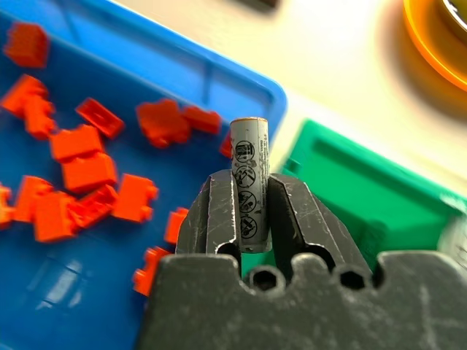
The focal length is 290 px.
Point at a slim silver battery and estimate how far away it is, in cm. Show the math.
Pixel: (249, 131)
Edge pixels: (248, 117), (255, 252)
Apparent span = sqrt((255 - 248)^2 + (252 - 117)^2) = 135 px
Actual span ≈ 4.7 cm
Depth = focal length * actual span / apparent span = 290 * 4.7 / 135 = 10.1 cm
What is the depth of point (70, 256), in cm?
20.3
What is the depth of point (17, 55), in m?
0.23
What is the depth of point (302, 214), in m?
0.07
